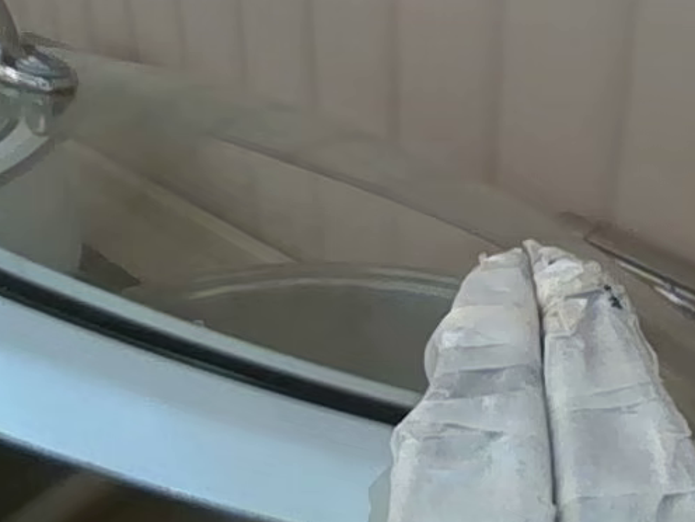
measured depth of the surface at [117, 31]:
73.7 centimetres
the surface at [117, 31] / the surface at [692, 119] distance:
50.6 centimetres
d(the surface at [129, 0], the surface at [220, 59]):
11.5 centimetres
estimated 3D distance, the surface at [439, 131] to the surface at [44, 18]:
48.3 centimetres
depth order the surface at [692, 119] vs the surface at [220, 59] - farther:
The surface at [220, 59]
